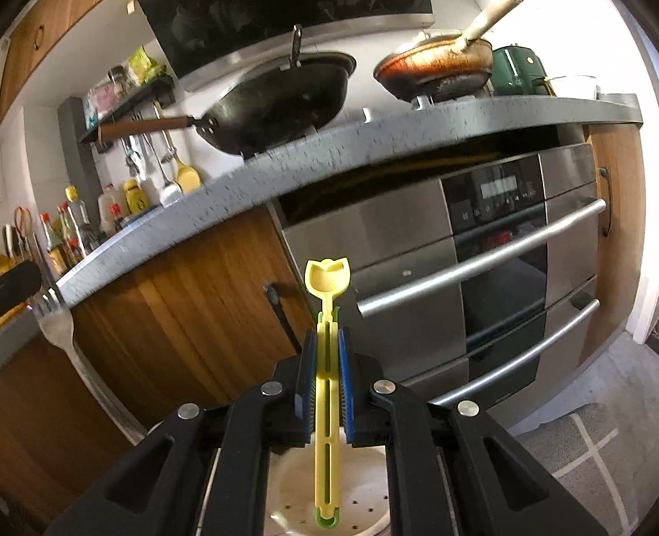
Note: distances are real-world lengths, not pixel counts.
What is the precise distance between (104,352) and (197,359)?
0.682 feet

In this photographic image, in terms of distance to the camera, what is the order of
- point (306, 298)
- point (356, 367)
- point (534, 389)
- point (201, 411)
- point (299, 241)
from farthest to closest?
point (534, 389), point (306, 298), point (299, 241), point (356, 367), point (201, 411)

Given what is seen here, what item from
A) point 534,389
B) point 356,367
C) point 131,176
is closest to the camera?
point 356,367

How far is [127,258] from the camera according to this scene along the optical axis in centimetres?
26.3

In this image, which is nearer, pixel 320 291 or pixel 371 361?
pixel 371 361

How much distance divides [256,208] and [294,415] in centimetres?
25.6

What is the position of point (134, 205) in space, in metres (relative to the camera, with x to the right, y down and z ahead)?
(-0.659, -0.214, 0.713)

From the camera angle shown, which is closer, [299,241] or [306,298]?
[299,241]

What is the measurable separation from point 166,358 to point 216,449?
0.38 metres

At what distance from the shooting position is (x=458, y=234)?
32.2 centimetres

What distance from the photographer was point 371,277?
1.086ft

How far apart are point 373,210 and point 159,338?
0.35 meters

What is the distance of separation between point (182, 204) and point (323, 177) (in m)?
0.15

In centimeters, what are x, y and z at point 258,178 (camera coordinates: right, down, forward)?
(-7.1, -9.1, 25.2)

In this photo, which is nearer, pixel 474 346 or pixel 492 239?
pixel 492 239

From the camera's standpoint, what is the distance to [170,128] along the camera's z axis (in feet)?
1.21

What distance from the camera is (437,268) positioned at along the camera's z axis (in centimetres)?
33.5

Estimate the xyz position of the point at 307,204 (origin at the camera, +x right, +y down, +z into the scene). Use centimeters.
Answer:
(-2.8, -7.9, 33.0)

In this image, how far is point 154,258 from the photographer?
0.968ft

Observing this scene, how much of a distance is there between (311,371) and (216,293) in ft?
0.88

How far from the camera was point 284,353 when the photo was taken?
0.36 metres

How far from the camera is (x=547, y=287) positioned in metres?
0.37

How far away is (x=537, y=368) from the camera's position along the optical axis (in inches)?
17.08
